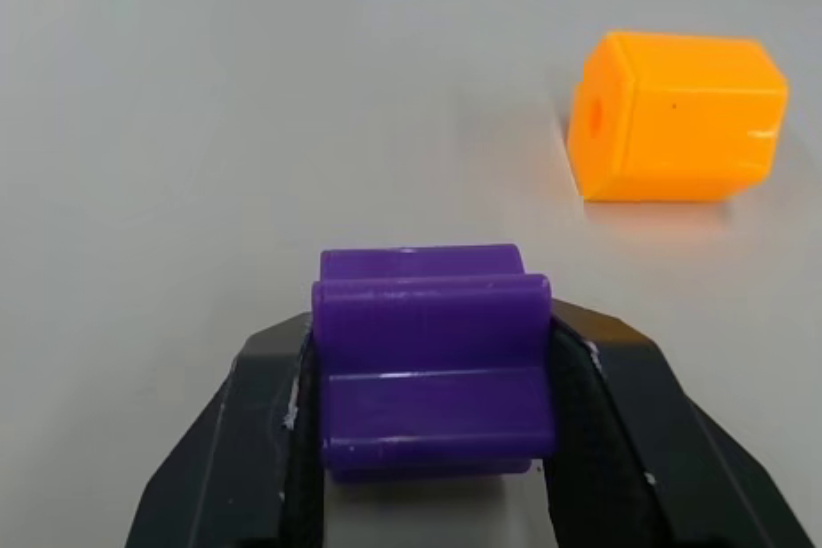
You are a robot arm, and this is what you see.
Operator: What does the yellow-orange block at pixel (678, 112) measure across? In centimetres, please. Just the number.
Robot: 3.8
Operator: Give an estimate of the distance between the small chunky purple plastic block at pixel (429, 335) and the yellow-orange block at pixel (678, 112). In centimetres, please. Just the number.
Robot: 7.1
